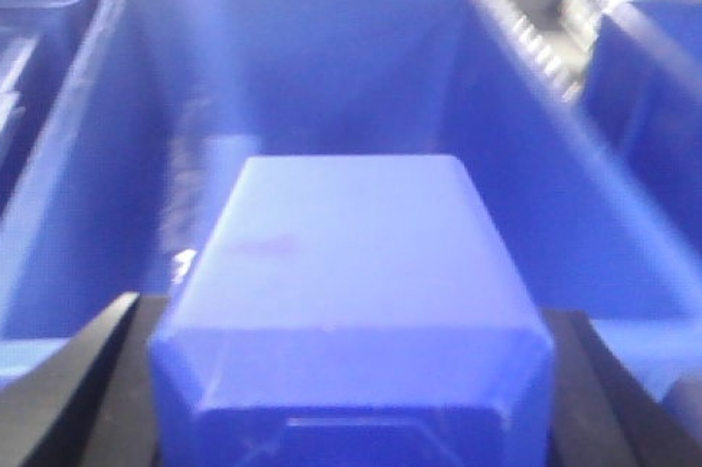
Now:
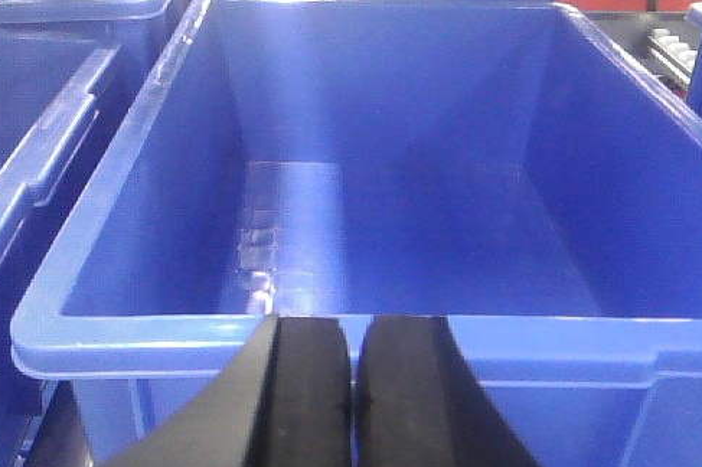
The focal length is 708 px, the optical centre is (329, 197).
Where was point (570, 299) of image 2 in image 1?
hidden
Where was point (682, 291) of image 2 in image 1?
[558, 277]
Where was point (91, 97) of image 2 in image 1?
[13, 96]
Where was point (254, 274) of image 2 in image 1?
[174, 258]
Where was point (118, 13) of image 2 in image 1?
[37, 0]
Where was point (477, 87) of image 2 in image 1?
[393, 68]
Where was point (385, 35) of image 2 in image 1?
[305, 17]
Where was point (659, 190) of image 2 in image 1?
[544, 185]
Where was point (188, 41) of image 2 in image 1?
[109, 29]
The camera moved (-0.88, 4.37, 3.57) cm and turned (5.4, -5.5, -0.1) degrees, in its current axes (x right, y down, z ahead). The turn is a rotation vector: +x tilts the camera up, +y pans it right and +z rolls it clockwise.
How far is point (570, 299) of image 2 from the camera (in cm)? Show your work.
Match in image 1: hidden, so can't triangulate
Estimated depth ≈ 55.0 cm
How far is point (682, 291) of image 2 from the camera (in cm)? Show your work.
Match in image 1: (558, 277)
Lens distortion: small
With the camera's turn undone = (558, 277) rotated by (-5.4, 5.5, 0.1) degrees = (640, 350)
Shift in y = 350 - 291 = 59 px
Pixels from centre = 350 - 197 = 153 px
Depth = (focal length · move down - pixels from centre · move ahead) / shift = (708 · 4.37 - 153 · 3.57) / 59 = (3093.96 - 546.21) / 59 = 2547.75 / 59 = 43.2 cm
